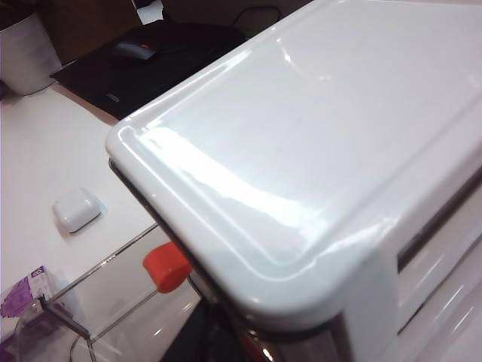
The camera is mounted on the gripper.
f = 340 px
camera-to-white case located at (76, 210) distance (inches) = 15
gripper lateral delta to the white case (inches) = left by 7
